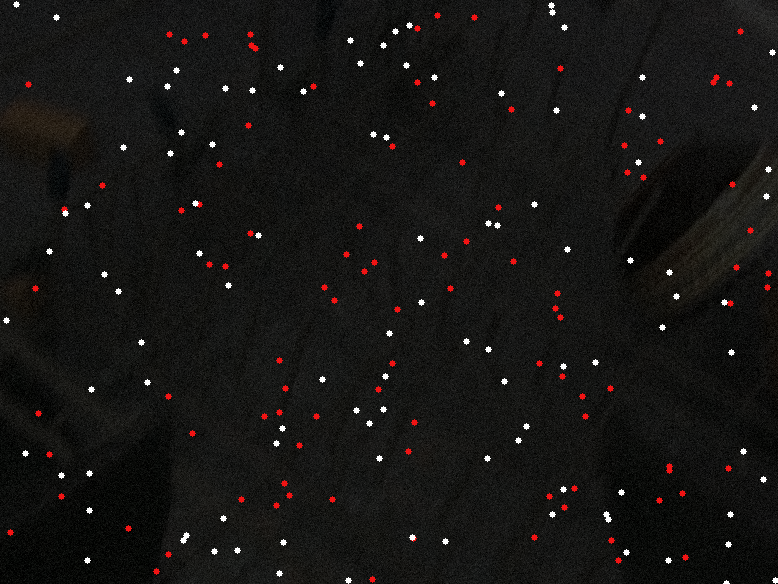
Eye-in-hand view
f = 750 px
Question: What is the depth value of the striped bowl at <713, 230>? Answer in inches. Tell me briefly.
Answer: I'd estimate 13.8 inches.

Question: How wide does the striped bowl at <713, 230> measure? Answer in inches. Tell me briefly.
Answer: About 3.8 inches, judging by the image.

